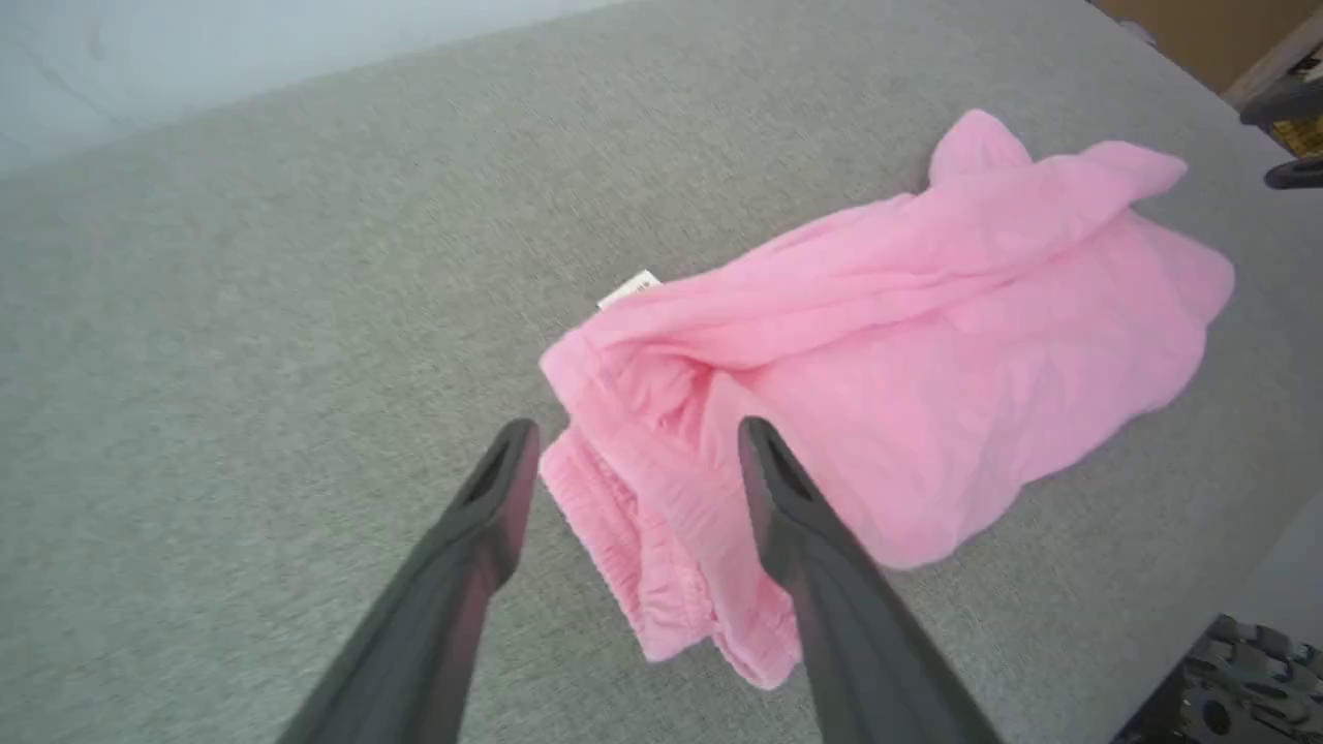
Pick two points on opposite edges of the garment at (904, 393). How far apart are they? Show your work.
True size ~ 13.9 cm
Endpoints: (806, 224), (983, 528)
Size in pixels = sqrt((983 - 806)**2 + (528 - 224)**2) = 352 px
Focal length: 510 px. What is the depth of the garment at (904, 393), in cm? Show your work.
Depth = focal length * true size / size in pixels = 510 * 13.9 / 352 = 20.1 cm
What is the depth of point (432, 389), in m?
0.190
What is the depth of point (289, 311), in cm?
20.0
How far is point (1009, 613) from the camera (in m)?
0.200
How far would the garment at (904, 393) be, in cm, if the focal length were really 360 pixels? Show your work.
Depth = focal length * true size / size in pixels = 360 * 13.9 / 352 = 14.2 cm
